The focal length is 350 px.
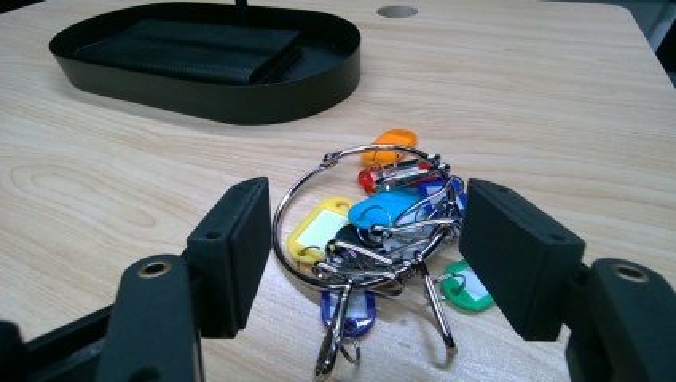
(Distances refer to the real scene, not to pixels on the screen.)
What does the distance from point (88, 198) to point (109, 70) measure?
11.9 cm

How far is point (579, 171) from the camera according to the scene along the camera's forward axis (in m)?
0.20

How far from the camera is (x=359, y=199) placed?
18.7cm

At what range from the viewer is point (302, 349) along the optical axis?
0.13 meters

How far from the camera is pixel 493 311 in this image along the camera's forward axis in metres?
0.14

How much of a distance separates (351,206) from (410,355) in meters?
0.08

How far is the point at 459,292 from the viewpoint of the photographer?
0.14m

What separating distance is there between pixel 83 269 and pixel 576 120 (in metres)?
0.31

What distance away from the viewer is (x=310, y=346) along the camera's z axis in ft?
0.43

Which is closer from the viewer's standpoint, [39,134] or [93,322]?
[93,322]

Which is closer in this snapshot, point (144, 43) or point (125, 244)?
point (125, 244)

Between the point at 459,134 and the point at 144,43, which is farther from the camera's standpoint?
the point at 144,43

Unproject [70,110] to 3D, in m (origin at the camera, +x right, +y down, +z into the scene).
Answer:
(-0.211, -0.065, 0.273)

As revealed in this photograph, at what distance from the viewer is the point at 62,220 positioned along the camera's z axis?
0.19 m

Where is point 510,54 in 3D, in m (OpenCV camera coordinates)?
(0.160, -0.126, 0.315)

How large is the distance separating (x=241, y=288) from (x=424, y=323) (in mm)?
87

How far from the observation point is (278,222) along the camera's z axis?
0.18m

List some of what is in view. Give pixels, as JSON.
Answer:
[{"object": "big wire ring", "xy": [278, 220]}]
